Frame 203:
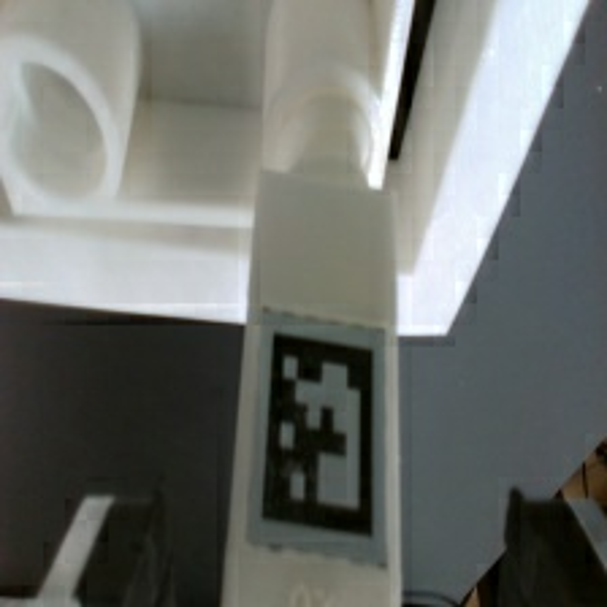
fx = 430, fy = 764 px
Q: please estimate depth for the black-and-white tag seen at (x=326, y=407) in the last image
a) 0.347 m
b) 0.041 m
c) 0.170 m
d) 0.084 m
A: d)
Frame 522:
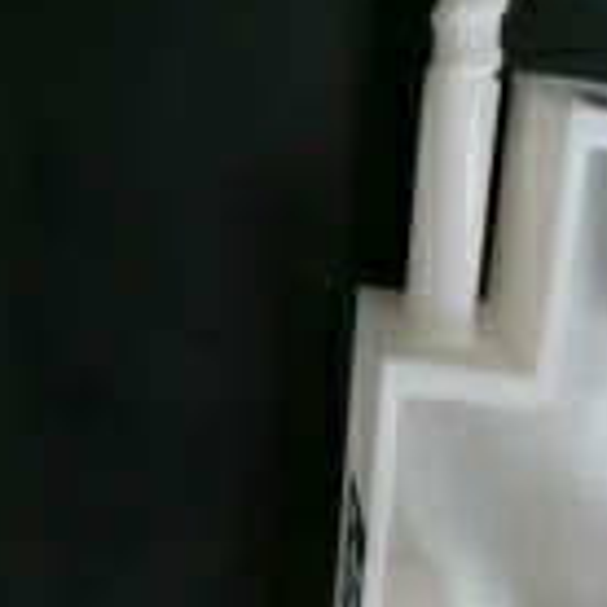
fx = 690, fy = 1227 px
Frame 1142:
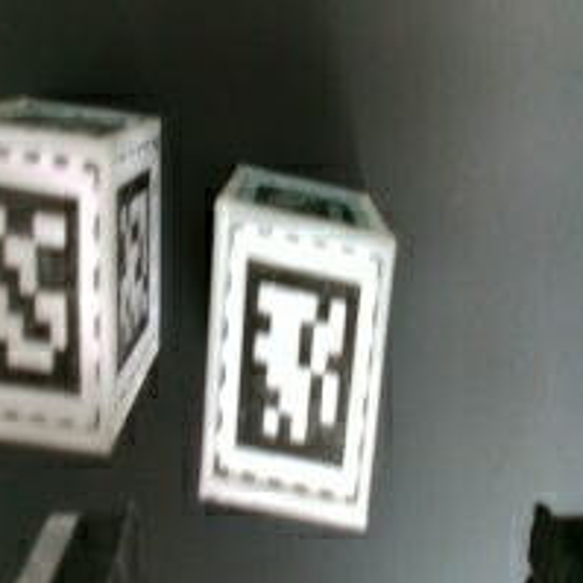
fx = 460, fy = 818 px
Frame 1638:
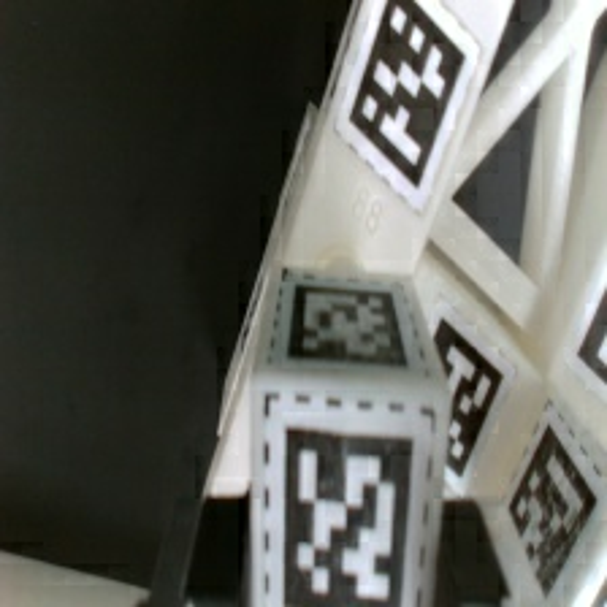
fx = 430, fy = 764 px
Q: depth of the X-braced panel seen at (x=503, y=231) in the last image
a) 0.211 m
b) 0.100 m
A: a)
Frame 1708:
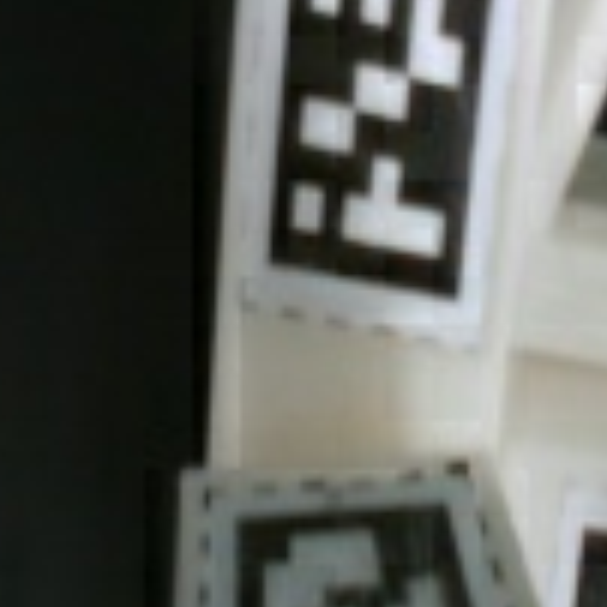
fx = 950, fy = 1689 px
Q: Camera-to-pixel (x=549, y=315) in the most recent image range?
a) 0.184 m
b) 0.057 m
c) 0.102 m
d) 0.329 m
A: c)
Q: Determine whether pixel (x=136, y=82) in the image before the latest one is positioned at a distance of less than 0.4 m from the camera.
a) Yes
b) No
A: a)
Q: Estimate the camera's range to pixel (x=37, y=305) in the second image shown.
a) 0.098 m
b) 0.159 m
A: b)
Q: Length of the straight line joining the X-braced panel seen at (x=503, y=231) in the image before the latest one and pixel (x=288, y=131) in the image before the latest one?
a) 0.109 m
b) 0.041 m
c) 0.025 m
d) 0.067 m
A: a)
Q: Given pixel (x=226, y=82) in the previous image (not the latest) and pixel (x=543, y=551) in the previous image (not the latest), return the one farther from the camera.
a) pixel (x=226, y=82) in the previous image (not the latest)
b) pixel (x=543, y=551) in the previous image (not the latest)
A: a)
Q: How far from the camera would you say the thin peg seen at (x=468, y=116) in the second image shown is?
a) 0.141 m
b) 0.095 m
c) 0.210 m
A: a)
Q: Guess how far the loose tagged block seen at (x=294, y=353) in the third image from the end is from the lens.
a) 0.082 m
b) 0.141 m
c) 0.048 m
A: a)
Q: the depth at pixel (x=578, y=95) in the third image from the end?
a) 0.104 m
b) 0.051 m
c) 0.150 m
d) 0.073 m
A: a)
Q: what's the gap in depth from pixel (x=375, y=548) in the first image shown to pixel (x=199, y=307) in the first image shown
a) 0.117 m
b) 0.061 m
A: b)
